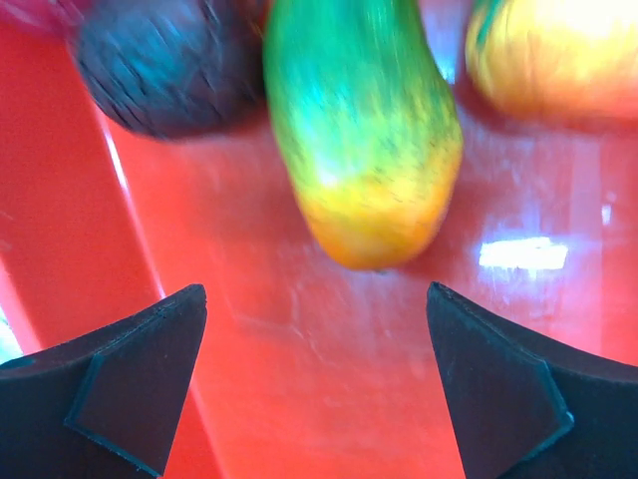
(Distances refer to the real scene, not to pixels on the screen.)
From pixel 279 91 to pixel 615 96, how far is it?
0.094 metres

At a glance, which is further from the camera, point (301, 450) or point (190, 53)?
point (301, 450)

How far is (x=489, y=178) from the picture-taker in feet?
0.561

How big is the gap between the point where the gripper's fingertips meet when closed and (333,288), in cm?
5.9

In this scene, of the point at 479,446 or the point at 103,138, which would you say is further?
the point at 103,138

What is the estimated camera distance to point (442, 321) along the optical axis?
0.431ft

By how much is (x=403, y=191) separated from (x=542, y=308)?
0.107 m

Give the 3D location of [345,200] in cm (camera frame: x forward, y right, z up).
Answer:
(13.0, 0.9, 1.4)

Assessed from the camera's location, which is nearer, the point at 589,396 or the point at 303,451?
the point at 589,396

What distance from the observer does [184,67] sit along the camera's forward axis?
0.131 meters

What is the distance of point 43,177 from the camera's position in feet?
0.587

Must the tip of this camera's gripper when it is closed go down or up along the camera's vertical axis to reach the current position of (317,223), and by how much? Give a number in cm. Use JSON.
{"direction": "up", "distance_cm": 2.7}

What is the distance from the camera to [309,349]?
0.734 ft

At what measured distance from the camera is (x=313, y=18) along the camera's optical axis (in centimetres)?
12.3

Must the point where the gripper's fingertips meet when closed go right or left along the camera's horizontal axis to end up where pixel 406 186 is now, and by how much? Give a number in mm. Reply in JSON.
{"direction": "right", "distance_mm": 30}

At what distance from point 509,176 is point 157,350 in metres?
0.153

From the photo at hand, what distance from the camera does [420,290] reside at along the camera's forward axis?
19.6 centimetres

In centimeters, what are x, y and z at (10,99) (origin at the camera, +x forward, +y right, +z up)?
(16.9, -13.5, 6.3)

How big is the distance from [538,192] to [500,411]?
0.113 meters

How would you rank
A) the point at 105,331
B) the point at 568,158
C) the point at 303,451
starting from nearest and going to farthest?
1. the point at 105,331
2. the point at 568,158
3. the point at 303,451

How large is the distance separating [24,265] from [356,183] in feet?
0.487

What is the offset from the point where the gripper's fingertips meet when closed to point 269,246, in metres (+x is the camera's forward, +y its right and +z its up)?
(0.060, -0.025, 0.017)

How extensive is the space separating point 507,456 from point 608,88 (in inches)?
3.46

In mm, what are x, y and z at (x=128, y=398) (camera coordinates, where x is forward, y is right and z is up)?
(90, -44, -36)

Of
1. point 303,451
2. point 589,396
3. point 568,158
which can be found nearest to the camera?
point 589,396

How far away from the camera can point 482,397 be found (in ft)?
0.322

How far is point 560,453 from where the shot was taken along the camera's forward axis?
0.067 meters
